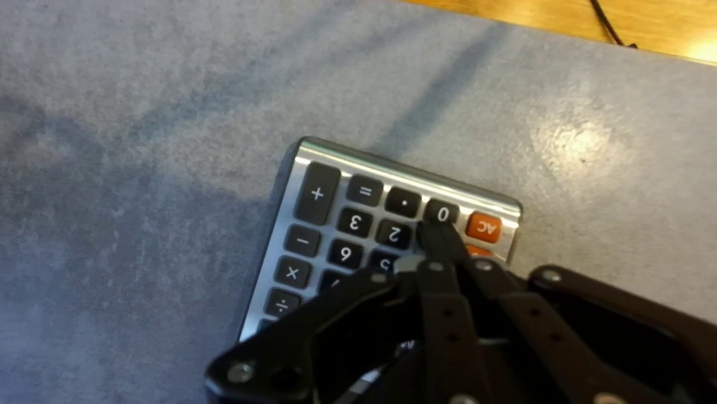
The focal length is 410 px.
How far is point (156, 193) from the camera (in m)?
0.188
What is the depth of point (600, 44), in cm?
18.5
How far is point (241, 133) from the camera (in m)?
0.187
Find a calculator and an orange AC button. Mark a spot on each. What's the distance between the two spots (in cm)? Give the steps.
Calculator: at (357, 198), depth ≈ 17.6 cm
Orange AC button: at (484, 225), depth ≈ 17.6 cm
Gap in the image plane ≈ 5.6 cm
Depth gap = 17.6 − 17.6 = 0.0 cm
Straight-line distance = √(gap in the image plane² + depth gap²) = √(5.6² + 0.0²) = 5.6 cm
